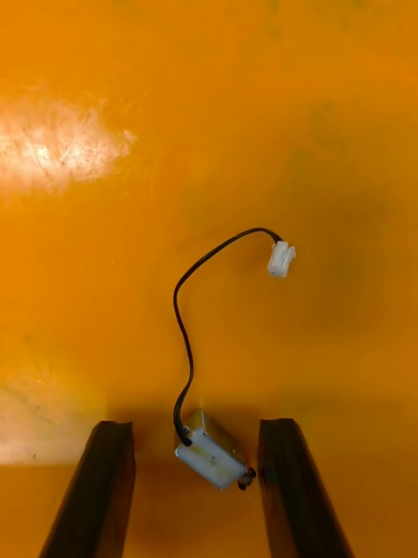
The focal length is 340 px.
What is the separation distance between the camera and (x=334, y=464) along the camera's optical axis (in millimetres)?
110

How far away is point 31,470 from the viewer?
0.347 ft

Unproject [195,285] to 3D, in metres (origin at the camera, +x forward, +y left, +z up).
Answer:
(0.094, 0.001, -0.004)

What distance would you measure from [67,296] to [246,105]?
68 mm

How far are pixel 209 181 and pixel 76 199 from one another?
0.113 feet

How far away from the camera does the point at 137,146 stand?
85 millimetres

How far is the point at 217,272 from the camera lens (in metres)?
0.09

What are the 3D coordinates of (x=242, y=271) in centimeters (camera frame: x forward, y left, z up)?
(9.4, -1.1, 0.0)

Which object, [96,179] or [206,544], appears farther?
[206,544]

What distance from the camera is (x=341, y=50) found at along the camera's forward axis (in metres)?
0.08

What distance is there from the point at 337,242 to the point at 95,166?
6.7 centimetres

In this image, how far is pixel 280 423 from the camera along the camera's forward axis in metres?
0.10

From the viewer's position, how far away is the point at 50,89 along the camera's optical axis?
0.08 metres

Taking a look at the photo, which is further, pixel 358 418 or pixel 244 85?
pixel 358 418

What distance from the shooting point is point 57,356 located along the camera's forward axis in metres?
0.10

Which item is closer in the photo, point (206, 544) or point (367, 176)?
point (367, 176)

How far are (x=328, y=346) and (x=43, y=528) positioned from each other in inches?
4.31

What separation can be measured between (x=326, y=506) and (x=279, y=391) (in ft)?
0.11

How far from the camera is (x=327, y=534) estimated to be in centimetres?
6.6

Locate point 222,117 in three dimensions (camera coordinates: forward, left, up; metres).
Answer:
(0.085, -0.005, 0.038)
